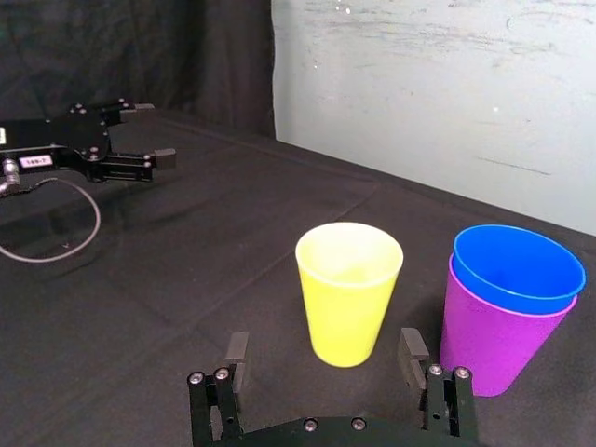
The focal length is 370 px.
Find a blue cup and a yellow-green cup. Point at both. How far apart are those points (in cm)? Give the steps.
Blue cup: at (522, 272), depth ~ 22.4 cm
Yellow-green cup: at (350, 261), depth ~ 25.4 cm
Offset across the image ~ 10.2 cm
Depth offset = 25.4 - 22.4 = 3.0 cm
Distance = sqrt(offset across the image**2 + depth offset**2) = sqrt(10.2**2 + 3.0**2) = 10.6 cm
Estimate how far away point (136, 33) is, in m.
0.701
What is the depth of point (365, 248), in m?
0.246
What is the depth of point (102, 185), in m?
0.482
